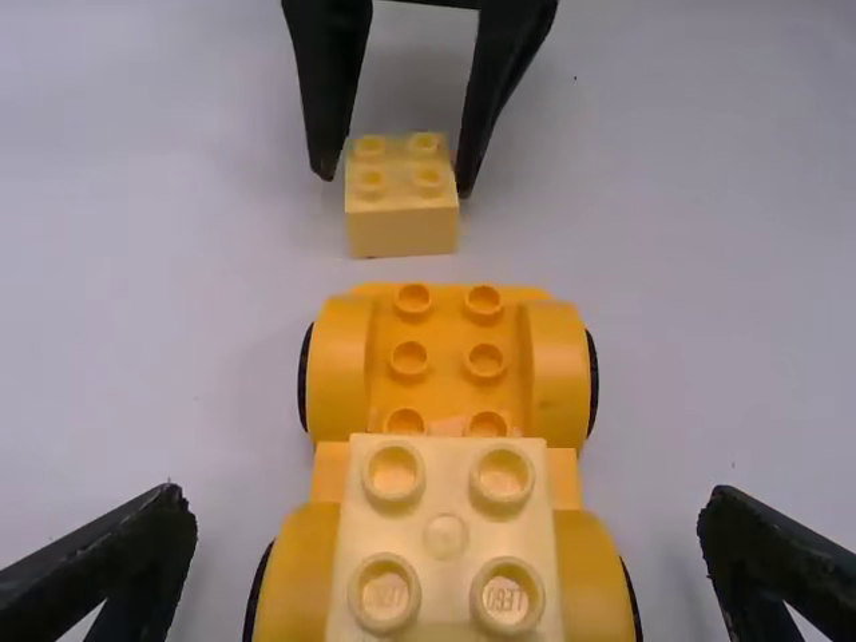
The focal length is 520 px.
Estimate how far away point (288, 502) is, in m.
0.12
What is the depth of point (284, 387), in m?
0.13
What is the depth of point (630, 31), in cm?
25.2
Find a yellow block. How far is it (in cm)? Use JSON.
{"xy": [403, 207], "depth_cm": 14.6}
